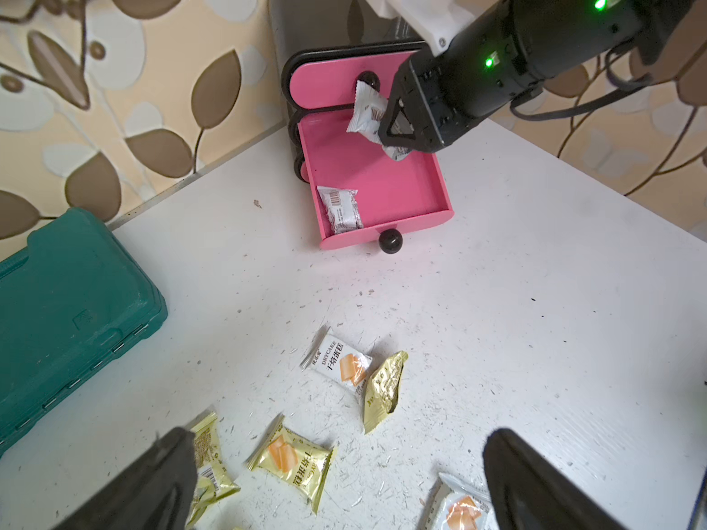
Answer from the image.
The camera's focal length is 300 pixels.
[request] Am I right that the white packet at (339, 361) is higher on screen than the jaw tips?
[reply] Yes.
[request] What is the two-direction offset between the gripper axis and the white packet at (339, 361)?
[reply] It's 3 mm left and 149 mm down in the gripper's frame.
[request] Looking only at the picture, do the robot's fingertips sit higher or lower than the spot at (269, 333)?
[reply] The robot's fingertips are lower in the picture.
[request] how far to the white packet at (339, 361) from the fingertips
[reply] About 247 mm straight-line.
